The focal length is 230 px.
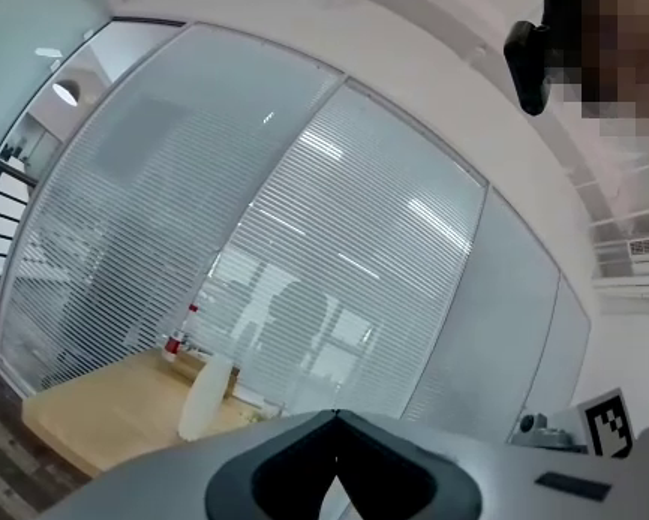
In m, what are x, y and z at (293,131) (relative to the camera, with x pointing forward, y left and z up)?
(1.067, 0.155, 0.633)

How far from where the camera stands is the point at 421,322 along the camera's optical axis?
39.10 inches

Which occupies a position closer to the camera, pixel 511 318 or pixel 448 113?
pixel 511 318

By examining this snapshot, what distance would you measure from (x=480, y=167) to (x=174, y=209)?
5.559ft

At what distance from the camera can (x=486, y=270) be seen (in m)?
1.141

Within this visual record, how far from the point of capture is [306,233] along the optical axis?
0.975 meters

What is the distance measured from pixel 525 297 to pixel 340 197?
1370 millimetres

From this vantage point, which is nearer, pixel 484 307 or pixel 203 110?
pixel 203 110

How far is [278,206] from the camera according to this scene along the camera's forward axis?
974 mm

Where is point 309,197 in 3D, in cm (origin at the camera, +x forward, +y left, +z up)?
(101.2, 6.7, 28.1)

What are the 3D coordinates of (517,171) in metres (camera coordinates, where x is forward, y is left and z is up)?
(1.287, -1.337, 0.688)

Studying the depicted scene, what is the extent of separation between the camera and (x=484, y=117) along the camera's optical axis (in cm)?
133.6

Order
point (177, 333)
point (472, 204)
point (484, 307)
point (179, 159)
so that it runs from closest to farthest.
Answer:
point (177, 333)
point (179, 159)
point (484, 307)
point (472, 204)

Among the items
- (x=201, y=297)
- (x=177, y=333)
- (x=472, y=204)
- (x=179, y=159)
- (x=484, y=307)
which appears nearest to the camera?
(x=177, y=333)

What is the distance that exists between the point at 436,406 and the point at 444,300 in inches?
21.98

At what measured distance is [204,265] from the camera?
0.835m

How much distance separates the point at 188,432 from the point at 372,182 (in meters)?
1.176

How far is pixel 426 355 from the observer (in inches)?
37.91

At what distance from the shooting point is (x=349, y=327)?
92.2 cm

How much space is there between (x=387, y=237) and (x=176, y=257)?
36.11 inches

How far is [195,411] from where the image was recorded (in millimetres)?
377

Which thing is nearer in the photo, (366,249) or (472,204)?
(366,249)

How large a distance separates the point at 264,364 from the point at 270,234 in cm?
53.5
